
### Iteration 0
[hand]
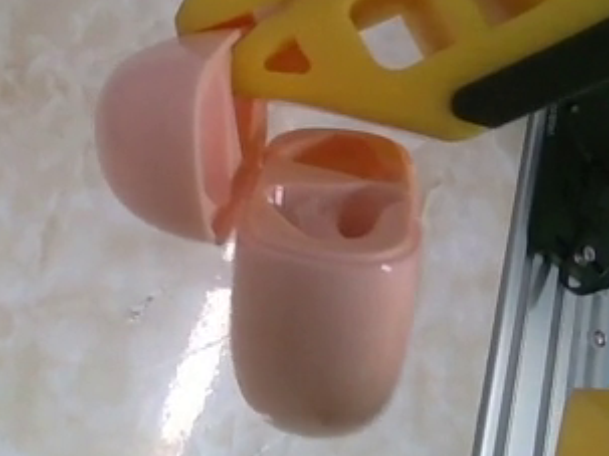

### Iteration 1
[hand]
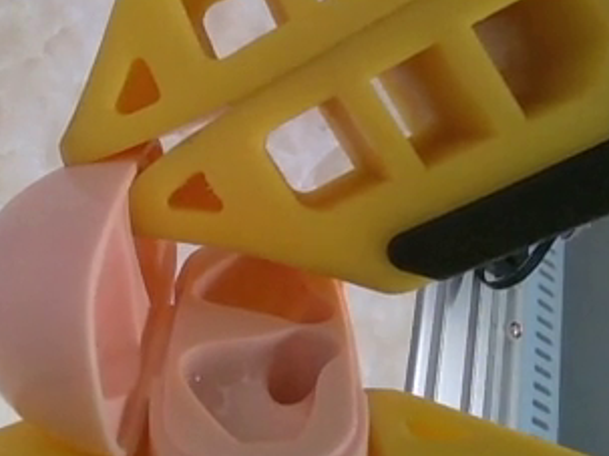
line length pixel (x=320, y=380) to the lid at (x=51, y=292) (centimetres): 2.8
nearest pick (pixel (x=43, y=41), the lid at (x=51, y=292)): lid at (x=51, y=292)

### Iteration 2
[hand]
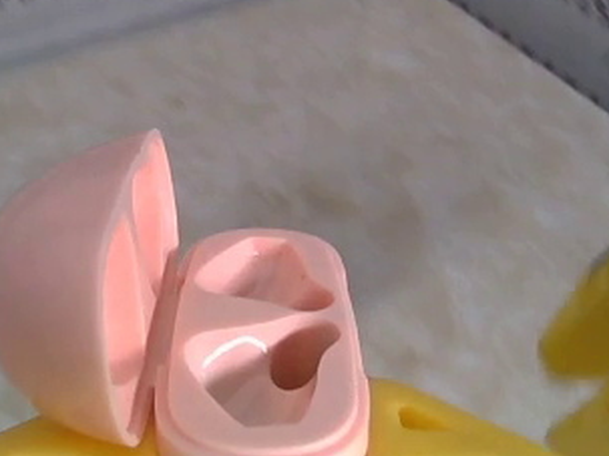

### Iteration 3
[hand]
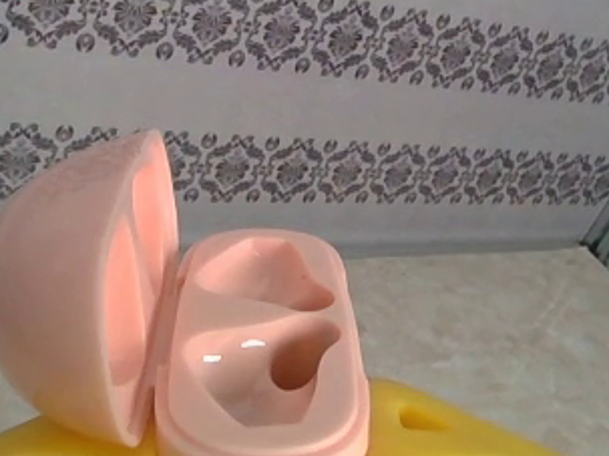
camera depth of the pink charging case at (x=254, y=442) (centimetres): 6.9
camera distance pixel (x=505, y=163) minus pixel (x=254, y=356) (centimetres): 74.3
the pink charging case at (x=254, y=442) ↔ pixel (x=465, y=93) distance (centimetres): 69.7
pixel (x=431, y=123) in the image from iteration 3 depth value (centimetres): 74.1
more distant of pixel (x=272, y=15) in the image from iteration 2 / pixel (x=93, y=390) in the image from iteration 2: pixel (x=272, y=15) in the image from iteration 2
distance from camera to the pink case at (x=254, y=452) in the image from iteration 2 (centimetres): 6.9
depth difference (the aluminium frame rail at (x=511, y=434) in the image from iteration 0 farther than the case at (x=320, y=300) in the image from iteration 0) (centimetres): 35.3
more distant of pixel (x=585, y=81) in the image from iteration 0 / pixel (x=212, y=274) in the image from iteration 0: pixel (x=212, y=274) in the image from iteration 0
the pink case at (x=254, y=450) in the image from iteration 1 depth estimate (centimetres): 7.1
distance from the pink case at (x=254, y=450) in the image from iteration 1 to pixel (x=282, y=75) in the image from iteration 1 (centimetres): 3.5
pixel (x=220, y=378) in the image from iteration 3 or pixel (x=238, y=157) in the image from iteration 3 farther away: pixel (x=238, y=157) in the image from iteration 3
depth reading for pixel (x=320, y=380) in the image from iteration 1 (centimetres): 8.1
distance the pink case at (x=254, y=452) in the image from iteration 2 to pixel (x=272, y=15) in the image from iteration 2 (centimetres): 69.1
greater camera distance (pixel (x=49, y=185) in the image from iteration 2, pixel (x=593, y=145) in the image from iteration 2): pixel (x=593, y=145) in the image from iteration 2
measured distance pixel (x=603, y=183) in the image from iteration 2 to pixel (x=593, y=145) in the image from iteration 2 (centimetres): 5.0
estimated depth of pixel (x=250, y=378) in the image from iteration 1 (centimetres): 8.5
